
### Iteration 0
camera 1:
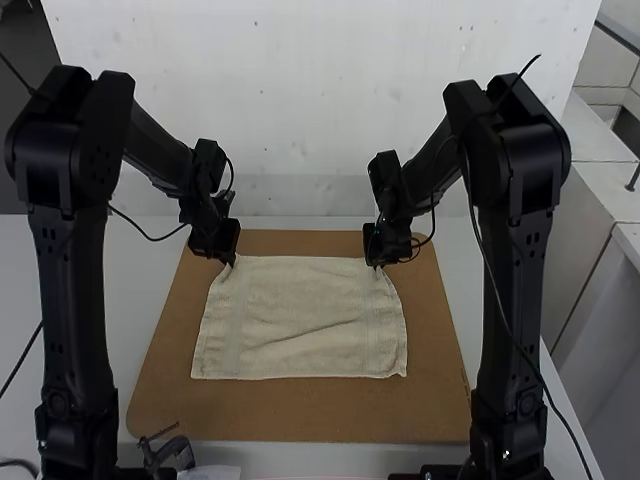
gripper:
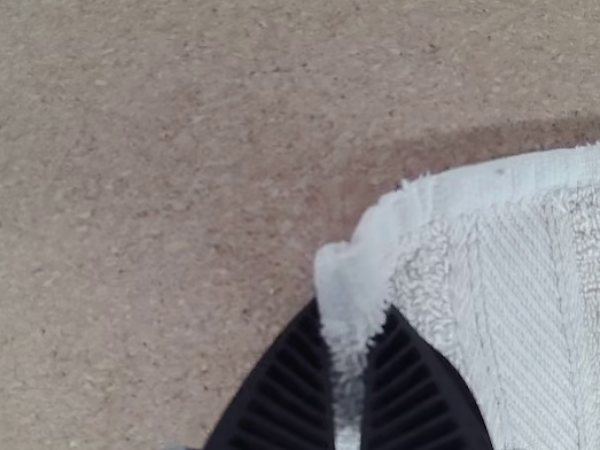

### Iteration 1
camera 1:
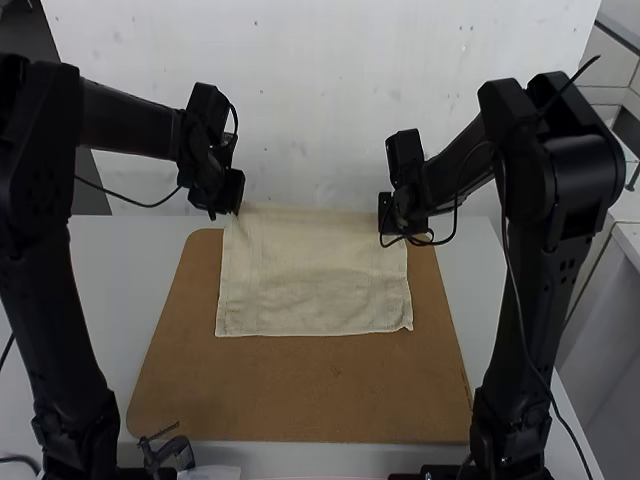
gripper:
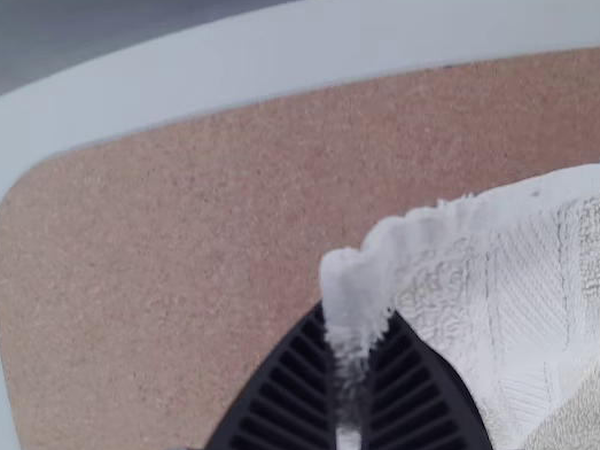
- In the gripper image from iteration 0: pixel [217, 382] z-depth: 0.125 m
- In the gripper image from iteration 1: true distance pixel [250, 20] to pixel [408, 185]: 0.102 m
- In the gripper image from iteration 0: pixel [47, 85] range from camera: 0.123 m
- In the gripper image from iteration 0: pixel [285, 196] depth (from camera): 0.123 m
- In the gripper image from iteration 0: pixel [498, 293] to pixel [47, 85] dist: 0.105 m
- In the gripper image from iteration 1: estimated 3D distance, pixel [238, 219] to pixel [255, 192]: 0.013 m
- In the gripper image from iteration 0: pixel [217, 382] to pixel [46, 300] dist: 0.042 m
